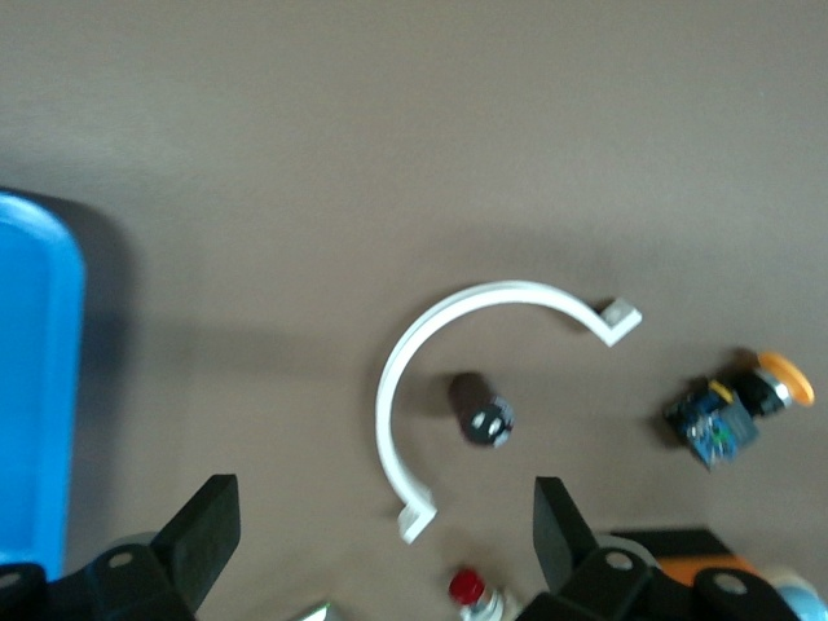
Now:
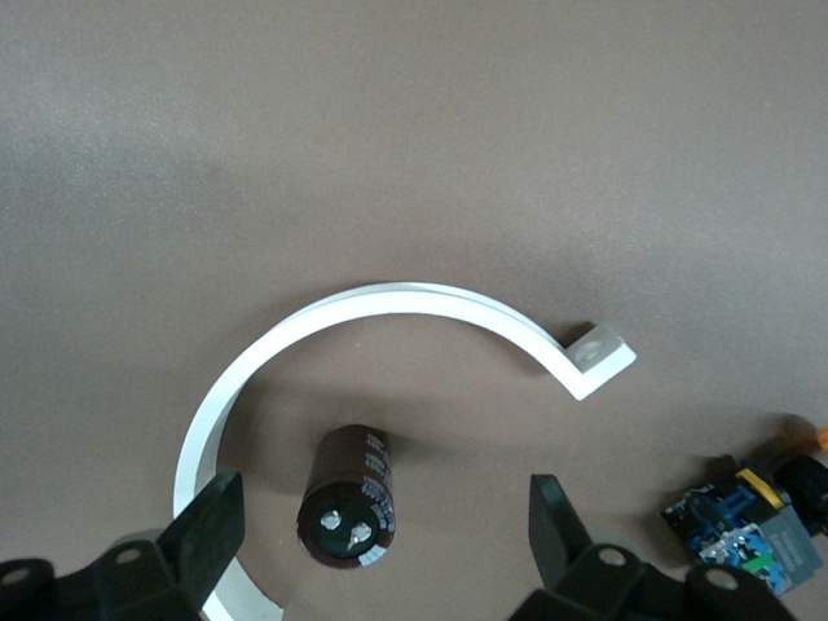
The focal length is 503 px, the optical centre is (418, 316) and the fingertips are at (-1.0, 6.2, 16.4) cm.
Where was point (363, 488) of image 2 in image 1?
[494, 402]
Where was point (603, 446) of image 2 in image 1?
[624, 375]
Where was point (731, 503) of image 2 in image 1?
[705, 403]
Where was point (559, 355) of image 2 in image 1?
[596, 319]
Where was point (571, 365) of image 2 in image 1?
[603, 325]
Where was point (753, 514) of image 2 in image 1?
[718, 408]
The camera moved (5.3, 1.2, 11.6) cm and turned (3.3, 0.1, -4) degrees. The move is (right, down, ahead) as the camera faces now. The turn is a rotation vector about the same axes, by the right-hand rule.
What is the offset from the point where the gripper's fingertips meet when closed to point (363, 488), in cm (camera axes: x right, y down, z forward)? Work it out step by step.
Same point in image 1: (494, 402)
Lens distortion: small
With the camera's turn undone = (494, 402) rotated by (-3.3, -0.1, 4) degrees = (487, 437)
Shift in x = 487 - 363 = 124 px
Pixels from centre = 487 - 418 = 69 px
Depth = (focal length * move right - pixels from centre * move ahead) / shift = (503 * 5.3 - 69 * 11.6) / 124 = (2665.9 - 800.4) / 124 = 1865.5 / 124 = 15.0 cm
Right of the camera = (x - centre x) * depth / focal length = (363 - 418) * 15.0 / 503 = -1.6 cm
Down from the camera = (y - centre y) * depth / focal length = (488 - 316) * 15.0 / 503 = 5.1 cm
Offset = (right, down, depth) - fingertips = (-1.6, 5.1, 15.0) - (-1.0, 6.2, 16.4) = (-0.6, -1.1, -1.4) cm
Between the fingers? maybe
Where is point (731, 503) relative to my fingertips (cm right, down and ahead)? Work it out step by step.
Same point in image 1: (705, 403)
Lens distortion: small
With the camera's turn undone = (705, 403) rotated by (-3.3, -0.1, 4) degrees = (700, 453)
Shift in y = 453 - 503 = -50 px
Pixels from centre = 453 - 316 = 137 px
Depth = (focal length * move down - pixels from centre * move ahead) / shift = (503 * 1.2 - 137 * 11.6) / (-50) = (603.6 - 1589.2) / (-50) = -985.6 / (-50) = 19.7 cm
Right of the camera: about 12.4 cm
Down from the camera: about 7.4 cm
Offset = (right, down, depth) - fingertips = (12.4, 7.4, 19.7) - (-1.0, 6.2, 16.4) = (13.4, 1.2, 3.3) cm
Between the fingers? no
